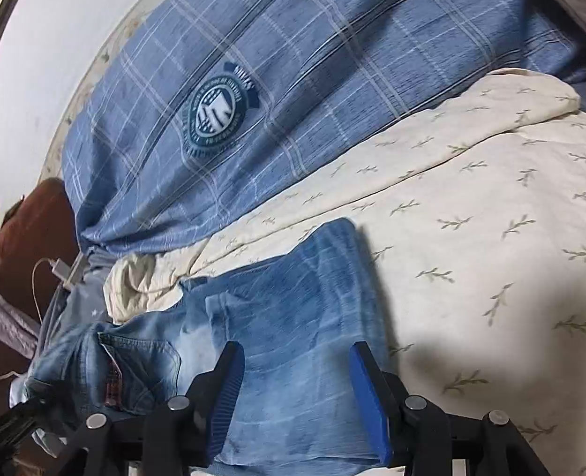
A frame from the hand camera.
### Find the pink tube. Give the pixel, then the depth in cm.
no pink tube in this image

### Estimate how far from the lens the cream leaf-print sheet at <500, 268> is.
14.7 cm

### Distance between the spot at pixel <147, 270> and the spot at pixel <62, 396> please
36.1 cm

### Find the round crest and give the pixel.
<217, 111>

